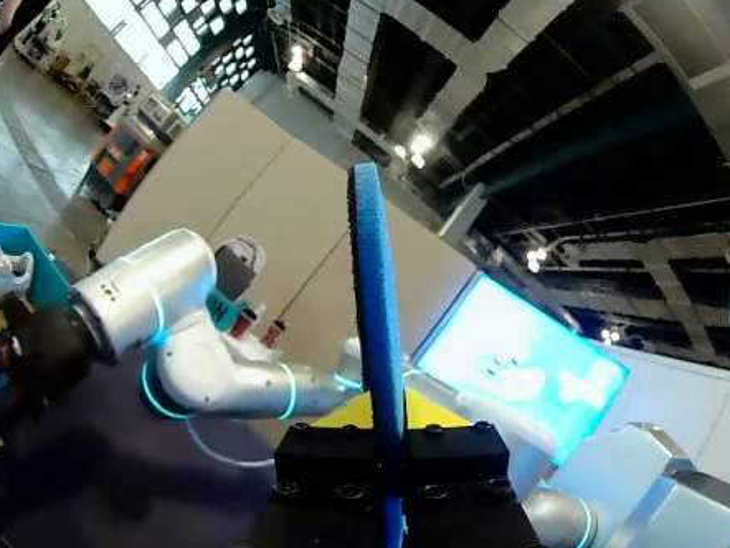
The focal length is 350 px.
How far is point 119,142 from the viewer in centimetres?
313.1

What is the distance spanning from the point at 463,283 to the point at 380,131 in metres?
6.671

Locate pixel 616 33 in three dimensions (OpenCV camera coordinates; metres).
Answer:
(2.925, -2.845, 2.578)

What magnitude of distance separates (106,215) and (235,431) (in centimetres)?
368.3

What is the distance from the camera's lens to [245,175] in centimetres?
227.3

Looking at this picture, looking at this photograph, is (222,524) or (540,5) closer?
(222,524)

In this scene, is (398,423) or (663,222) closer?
(398,423)

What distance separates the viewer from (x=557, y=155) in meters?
4.727

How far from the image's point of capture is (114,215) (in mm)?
3280

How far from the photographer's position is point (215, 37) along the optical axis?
5.777 m

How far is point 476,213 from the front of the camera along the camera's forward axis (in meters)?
7.425

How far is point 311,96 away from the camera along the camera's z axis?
7.927 m

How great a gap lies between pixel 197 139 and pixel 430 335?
2160 mm

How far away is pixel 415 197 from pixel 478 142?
8.544 ft

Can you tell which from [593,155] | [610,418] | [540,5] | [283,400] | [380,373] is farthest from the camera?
[593,155]

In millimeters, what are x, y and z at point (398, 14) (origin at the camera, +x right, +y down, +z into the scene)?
(410, -3813, 4090)

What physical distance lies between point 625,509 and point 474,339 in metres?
1.533

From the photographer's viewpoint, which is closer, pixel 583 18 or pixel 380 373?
pixel 380 373

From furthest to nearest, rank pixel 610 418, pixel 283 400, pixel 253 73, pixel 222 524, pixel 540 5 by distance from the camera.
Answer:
pixel 253 73, pixel 540 5, pixel 610 418, pixel 222 524, pixel 283 400

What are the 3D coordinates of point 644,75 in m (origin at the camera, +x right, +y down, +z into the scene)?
(3.403, -2.440, 2.730)

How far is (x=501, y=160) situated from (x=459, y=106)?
4.966ft

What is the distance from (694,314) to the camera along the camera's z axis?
494.2 centimetres

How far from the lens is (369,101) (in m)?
7.065
